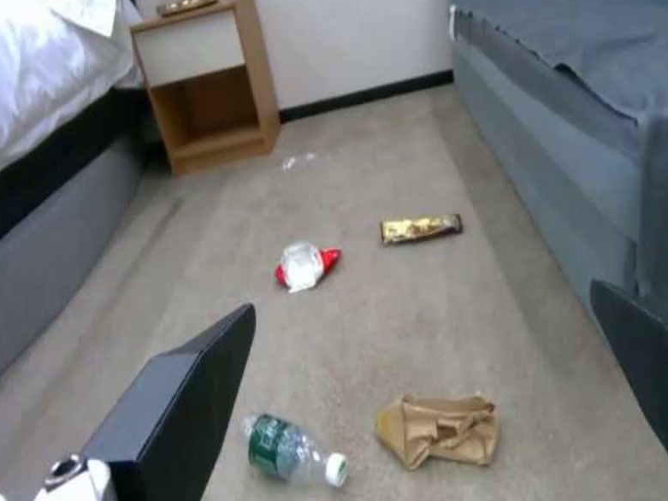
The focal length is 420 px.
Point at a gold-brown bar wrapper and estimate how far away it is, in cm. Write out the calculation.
Pixel: (400, 230)
Edge pixels: (380, 232), (462, 225)
Size in the image = √((462 - 380)² + (232 - 225)²) = 82 px
Physical size ≈ 20.4 cm
Distance from the camera = focal length · physical size / size in the image = 420 · 20.4 / 82 = 104.5 cm
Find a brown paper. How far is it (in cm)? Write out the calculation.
Pixel: (458, 429)
Edge pixels: (376, 432), (498, 432)
Size in the image = 498 - 376 = 122 px
Physical size ≈ 17.8 cm
Distance from the camera = focal length · physical size / size in the image = 420 · 17.8 / 122 = 61.3 cm
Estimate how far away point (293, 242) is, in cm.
115.4
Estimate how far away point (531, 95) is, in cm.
83.8
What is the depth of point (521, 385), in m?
0.679
